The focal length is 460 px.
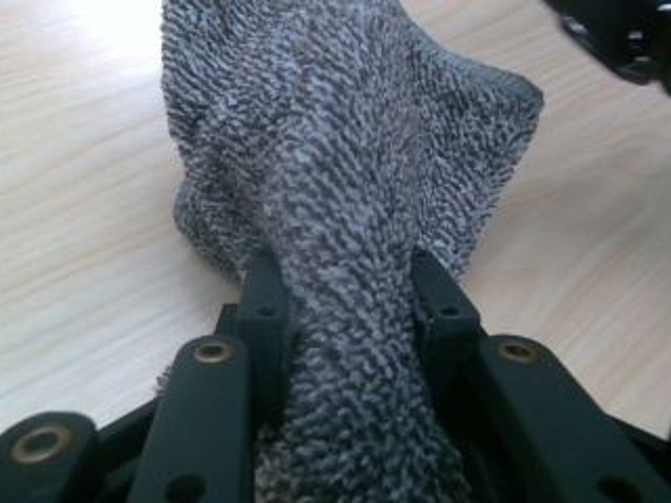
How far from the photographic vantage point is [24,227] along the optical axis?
0.458 feet

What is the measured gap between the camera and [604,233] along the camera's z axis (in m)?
0.204

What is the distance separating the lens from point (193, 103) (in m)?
0.095

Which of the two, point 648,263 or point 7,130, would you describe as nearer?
point 7,130

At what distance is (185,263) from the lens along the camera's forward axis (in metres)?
0.149

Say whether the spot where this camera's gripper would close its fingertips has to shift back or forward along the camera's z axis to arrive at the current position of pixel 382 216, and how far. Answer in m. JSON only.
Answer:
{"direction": "back", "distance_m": 0.029}

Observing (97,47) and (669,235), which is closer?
(97,47)

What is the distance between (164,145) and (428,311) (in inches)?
5.18

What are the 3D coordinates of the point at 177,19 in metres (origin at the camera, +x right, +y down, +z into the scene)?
(-0.034, -0.050, 0.094)

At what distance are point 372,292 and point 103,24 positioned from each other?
0.187 metres

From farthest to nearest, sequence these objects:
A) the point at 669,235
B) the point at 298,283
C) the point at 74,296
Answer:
the point at 669,235, the point at 74,296, the point at 298,283

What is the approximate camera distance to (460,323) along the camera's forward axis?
0.244ft

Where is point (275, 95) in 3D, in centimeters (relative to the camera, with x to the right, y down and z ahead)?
(-1.2, -3.0, 8.7)

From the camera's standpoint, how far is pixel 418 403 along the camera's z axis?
75 mm

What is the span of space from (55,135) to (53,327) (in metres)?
0.075

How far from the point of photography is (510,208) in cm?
19.7

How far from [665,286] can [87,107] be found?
0.802 feet

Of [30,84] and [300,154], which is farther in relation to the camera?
[30,84]

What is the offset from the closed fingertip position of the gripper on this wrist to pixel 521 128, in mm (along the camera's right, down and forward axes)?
(45, -37, 3)

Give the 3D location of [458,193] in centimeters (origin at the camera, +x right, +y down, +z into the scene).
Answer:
(2.9, -1.4, 11.1)

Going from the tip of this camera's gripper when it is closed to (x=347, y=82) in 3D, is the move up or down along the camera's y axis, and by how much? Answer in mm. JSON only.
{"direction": "up", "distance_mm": 39}

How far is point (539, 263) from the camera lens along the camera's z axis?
7.41 inches

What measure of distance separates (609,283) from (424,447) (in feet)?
0.509

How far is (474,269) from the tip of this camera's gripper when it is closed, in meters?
0.084

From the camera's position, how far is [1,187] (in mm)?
144

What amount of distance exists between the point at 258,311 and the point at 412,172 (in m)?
0.043

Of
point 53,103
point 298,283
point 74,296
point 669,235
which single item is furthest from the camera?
point 669,235
